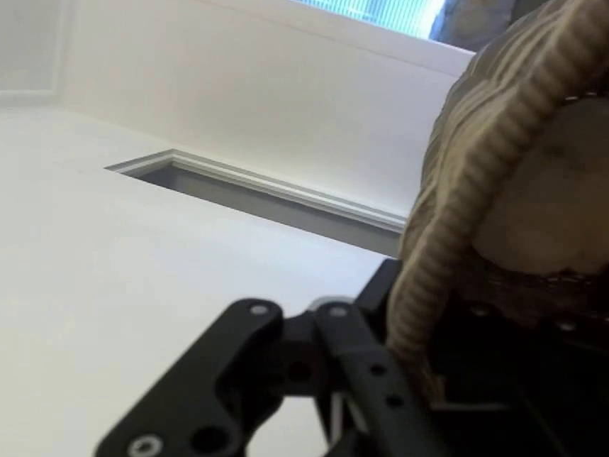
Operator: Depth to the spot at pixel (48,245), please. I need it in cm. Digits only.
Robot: 98.6
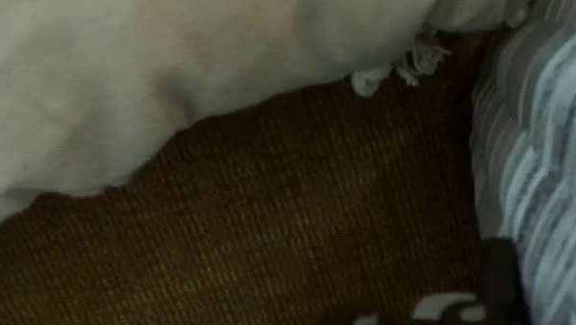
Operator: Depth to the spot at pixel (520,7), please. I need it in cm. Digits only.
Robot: 27.2
